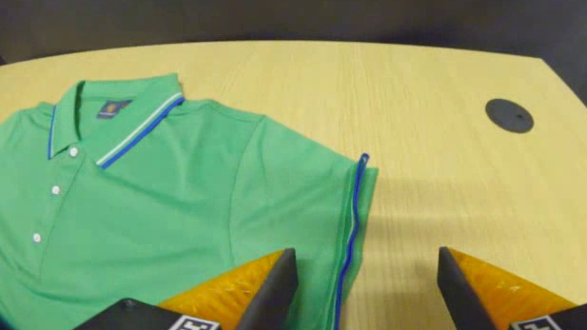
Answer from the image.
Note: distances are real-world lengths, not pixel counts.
The direct distance between the point at 385,309 and the point at 436,163 works out to 13.0cm.
The direct distance between the green polo shirt at 136,201 and the wooden table at 479,201 works out to 24.2cm.
The direct distance between the point at 353,244 and the point at 341,255 works out to 1.1cm.
The direct distance between the point at 389,275 and the point at 237,46 works out to 33.8cm.
The image puts the green polo shirt at 136,201 at a depth of 19.9cm.
From the viewpoint of this photo, the wooden table at 479,201 is 18.4cm away.
